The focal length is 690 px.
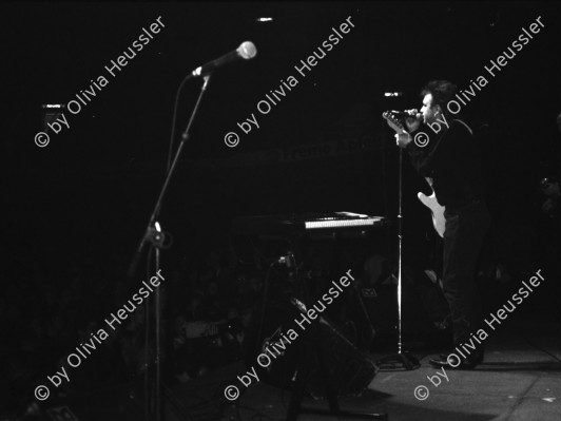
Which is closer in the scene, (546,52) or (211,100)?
(546,52)

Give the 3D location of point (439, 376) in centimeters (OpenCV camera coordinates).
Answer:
(97, 102, 425)

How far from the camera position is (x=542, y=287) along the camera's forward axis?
6879mm

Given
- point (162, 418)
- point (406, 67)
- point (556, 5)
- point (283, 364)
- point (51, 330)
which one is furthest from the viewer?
point (406, 67)

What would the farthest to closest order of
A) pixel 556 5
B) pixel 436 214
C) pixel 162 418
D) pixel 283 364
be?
pixel 556 5
pixel 436 214
pixel 283 364
pixel 162 418

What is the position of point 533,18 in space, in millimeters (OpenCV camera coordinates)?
(3329, -2530, 9107)

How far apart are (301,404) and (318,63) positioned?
939 centimetres

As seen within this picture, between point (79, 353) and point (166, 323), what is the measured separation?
9.92ft

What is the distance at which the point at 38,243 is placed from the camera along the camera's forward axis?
11.9 metres

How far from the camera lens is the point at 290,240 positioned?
3.40 meters

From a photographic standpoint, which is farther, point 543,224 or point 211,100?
point 211,100

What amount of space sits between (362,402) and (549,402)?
0.98 meters

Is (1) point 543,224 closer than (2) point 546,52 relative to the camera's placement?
Yes

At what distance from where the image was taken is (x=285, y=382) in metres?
3.81

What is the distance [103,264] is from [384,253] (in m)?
3.53

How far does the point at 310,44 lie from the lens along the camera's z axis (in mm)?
11806

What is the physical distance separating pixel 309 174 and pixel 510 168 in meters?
3.81

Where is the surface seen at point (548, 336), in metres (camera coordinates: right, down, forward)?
(2.07, 0.97, 5.33)

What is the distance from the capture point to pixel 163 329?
3.07 m

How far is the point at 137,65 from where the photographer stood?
38.1 ft

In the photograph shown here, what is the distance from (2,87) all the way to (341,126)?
5453 mm

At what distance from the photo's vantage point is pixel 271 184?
12.5 meters

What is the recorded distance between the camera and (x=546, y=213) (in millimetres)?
6214
